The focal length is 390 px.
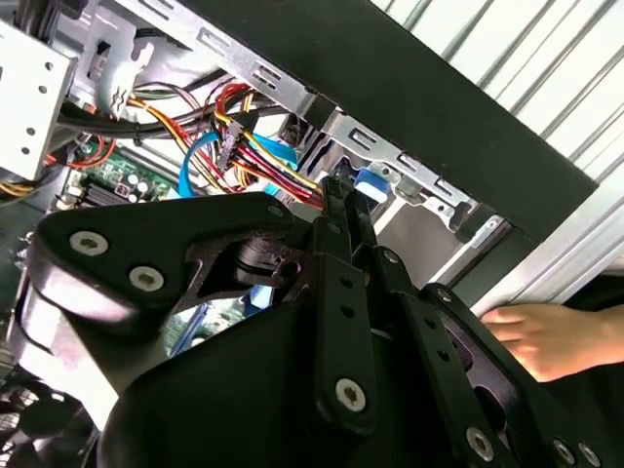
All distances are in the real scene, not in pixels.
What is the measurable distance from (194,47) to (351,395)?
5.27 inches

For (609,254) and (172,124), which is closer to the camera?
(172,124)

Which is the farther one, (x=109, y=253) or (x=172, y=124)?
(x=172, y=124)

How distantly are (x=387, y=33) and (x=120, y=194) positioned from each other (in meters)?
0.27

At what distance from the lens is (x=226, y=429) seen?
5.8 centimetres

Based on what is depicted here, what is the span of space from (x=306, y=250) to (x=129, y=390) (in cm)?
6.6

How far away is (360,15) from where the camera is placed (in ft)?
0.44

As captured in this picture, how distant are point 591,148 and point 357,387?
389mm

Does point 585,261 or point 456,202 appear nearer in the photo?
point 456,202

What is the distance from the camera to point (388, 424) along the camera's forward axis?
0.07 m

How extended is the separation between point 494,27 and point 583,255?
0.859 ft

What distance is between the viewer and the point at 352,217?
0.15m

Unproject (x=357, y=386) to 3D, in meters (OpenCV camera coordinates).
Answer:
(0.008, 0.027, 0.067)

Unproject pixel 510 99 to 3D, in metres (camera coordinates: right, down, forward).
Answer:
(0.170, -0.112, 0.325)

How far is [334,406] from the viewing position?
0.201 feet

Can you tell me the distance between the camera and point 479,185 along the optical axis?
170 millimetres

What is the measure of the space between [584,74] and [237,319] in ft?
1.28

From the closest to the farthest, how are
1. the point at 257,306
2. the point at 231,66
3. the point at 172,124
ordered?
1. the point at 231,66
2. the point at 257,306
3. the point at 172,124

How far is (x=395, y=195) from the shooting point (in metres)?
0.19

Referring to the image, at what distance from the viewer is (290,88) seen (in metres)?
0.15

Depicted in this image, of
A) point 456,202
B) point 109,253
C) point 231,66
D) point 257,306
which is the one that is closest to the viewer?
point 109,253

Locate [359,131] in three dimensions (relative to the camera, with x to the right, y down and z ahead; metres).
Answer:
(0.020, -0.042, 0.160)

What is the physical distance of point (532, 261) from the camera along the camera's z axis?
0.41 metres
